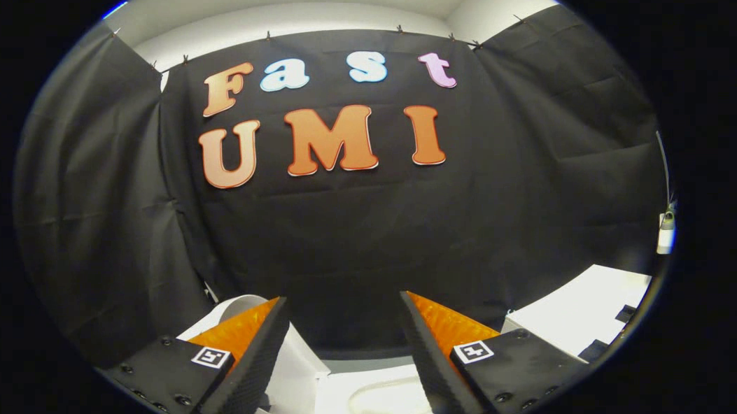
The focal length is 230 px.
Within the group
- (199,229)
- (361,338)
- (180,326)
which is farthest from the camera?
(361,338)

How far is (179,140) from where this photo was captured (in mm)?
863

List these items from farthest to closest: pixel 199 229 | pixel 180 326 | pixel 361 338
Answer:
pixel 361 338 > pixel 199 229 > pixel 180 326

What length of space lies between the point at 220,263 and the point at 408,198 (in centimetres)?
100.5

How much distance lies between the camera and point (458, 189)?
1.035 meters

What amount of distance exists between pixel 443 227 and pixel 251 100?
3.851 feet

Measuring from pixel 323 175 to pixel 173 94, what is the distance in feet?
3.821

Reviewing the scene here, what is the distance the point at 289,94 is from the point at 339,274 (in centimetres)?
101.7

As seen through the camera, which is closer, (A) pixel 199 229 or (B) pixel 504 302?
(A) pixel 199 229

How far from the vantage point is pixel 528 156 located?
1.021 metres

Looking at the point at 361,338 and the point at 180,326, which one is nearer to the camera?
the point at 180,326

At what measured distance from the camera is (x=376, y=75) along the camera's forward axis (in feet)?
3.258

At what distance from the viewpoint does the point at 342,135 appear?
3.162ft

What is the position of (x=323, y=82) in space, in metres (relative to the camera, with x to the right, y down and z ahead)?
(-0.206, -0.709, 0.957)

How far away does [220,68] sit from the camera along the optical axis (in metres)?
0.885

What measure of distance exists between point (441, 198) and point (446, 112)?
51.4cm

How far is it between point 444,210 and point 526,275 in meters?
0.704

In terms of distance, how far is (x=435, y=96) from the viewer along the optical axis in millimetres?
1035

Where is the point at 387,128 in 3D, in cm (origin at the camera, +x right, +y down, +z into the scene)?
(9.3, -41.3, 99.4)

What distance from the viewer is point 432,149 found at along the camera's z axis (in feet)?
3.349

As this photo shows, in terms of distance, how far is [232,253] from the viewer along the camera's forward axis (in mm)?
953

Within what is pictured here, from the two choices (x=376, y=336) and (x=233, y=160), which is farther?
(x=376, y=336)

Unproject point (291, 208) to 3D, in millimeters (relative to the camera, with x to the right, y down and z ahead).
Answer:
(-332, 5, 952)
